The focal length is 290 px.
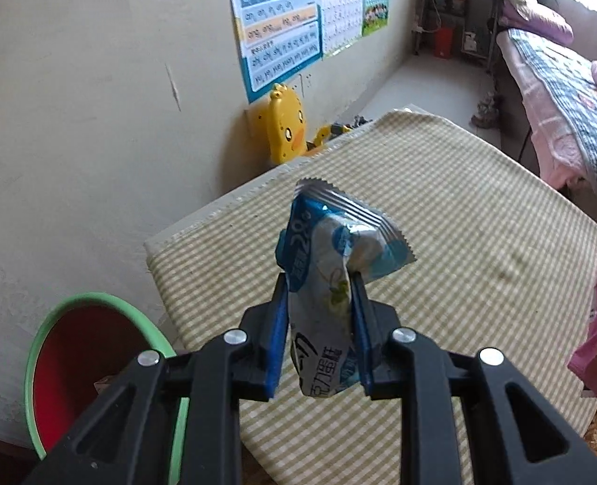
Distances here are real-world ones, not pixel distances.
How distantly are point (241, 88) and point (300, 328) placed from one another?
2.134 feet

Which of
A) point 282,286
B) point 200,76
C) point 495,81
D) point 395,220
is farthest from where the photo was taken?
point 495,81

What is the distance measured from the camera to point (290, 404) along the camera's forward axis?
215 mm

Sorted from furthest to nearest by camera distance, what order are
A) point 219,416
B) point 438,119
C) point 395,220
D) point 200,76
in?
1. point 200,76
2. point 438,119
3. point 395,220
4. point 219,416

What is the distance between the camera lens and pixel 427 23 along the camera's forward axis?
1.665m

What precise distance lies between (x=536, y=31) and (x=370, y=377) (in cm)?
227.2

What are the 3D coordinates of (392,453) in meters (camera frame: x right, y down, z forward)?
(0.069, 0.172, 0.177)

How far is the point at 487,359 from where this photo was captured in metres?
0.060

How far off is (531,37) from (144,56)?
1805 mm

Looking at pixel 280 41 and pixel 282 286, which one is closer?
pixel 282 286

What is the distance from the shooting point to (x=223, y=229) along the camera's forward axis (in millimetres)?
339

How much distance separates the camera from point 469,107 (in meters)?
1.305

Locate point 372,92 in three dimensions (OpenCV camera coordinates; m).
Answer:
(0.390, -0.798, 1.362)

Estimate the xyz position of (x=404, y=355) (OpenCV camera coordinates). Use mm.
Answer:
(28, 32, 71)

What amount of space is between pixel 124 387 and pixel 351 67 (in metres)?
1.290

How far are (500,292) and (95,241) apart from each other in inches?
24.03

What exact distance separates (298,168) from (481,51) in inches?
92.91

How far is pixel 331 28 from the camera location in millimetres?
800

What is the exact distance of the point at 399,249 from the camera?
0.118 meters

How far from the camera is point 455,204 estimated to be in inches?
12.64

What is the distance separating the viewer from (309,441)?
0.194 meters

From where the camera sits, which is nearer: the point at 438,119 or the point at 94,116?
the point at 94,116

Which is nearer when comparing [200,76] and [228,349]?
[228,349]
